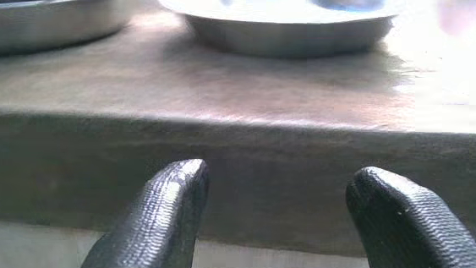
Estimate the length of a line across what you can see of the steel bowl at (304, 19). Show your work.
Physical size ≈ 12.8 cm
Edges: (185, 19), (391, 19)
Size in pixels = 391 − 185 = 206 px
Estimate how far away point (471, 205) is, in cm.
14.9
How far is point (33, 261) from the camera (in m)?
0.267
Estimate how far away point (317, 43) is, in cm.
20.5
